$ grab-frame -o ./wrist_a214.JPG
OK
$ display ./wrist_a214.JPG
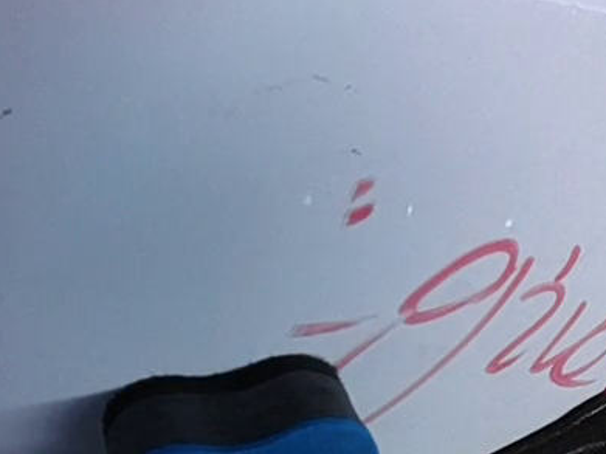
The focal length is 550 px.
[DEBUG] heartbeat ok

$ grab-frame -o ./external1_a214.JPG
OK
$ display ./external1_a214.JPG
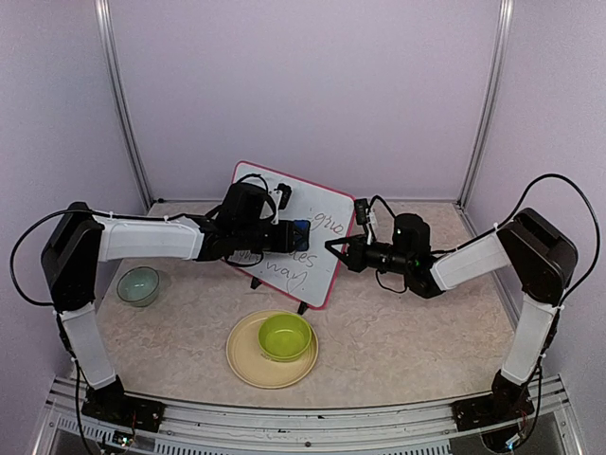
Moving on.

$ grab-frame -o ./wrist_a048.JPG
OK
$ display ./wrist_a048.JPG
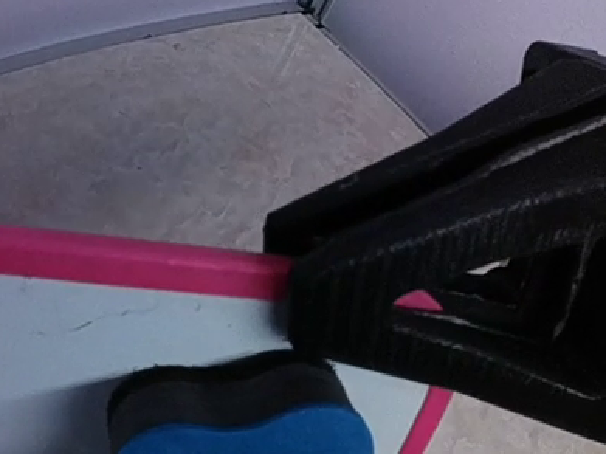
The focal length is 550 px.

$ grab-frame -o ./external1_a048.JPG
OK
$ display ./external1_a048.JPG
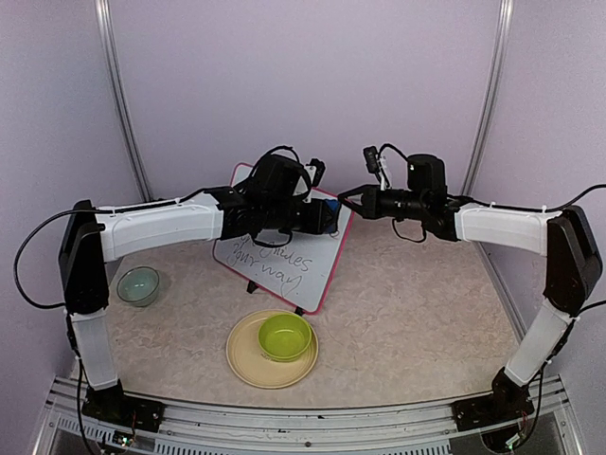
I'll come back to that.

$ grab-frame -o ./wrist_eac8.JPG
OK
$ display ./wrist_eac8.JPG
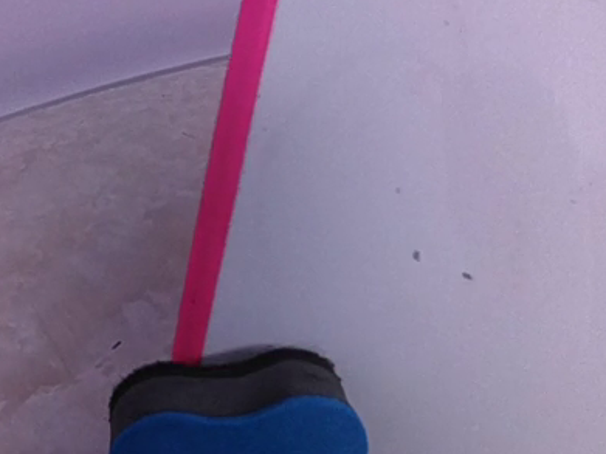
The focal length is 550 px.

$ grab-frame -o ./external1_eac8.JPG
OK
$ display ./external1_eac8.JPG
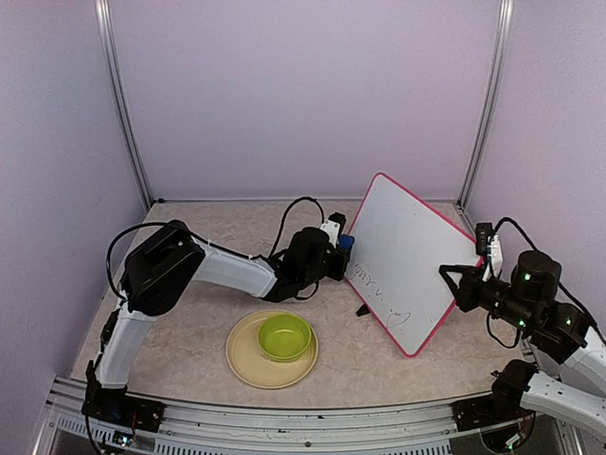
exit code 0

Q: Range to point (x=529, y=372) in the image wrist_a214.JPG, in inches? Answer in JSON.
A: {"estimate_in": 4.3}
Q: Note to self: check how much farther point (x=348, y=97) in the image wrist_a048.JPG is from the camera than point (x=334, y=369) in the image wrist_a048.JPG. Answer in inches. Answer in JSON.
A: {"estimate_in": 18.9}
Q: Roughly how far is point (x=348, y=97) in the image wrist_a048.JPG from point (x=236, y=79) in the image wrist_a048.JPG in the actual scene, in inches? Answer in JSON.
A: {"estimate_in": 4.9}
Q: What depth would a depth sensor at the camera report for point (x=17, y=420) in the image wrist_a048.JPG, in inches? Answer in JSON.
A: {"estimate_in": 2.9}
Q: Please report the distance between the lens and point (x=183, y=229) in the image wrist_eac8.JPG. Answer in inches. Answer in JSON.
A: {"estimate_in": 10.7}
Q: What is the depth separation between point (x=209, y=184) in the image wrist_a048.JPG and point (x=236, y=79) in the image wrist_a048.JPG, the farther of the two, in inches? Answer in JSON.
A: {"estimate_in": 3.6}
